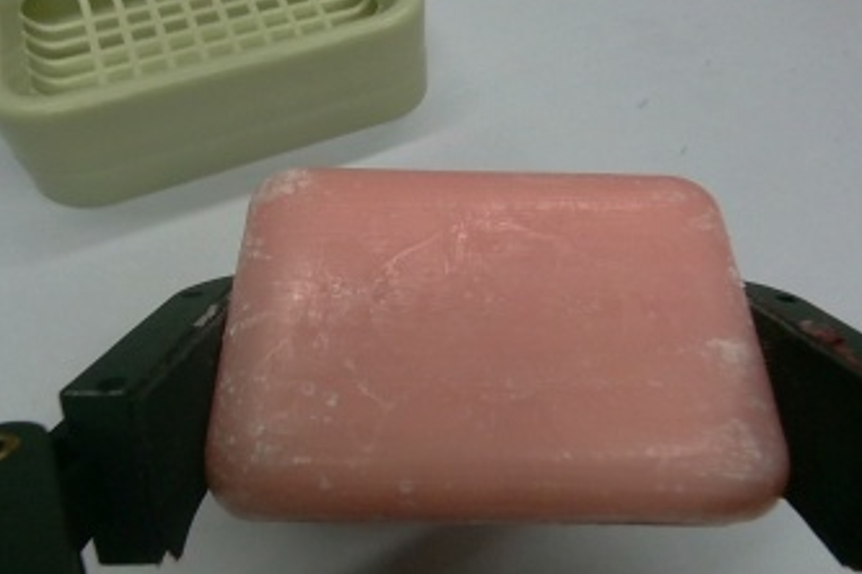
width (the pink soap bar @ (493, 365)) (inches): 1.9
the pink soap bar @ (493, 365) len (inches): 2.8
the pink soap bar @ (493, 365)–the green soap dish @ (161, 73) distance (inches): 4.7
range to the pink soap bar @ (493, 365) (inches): 2.8
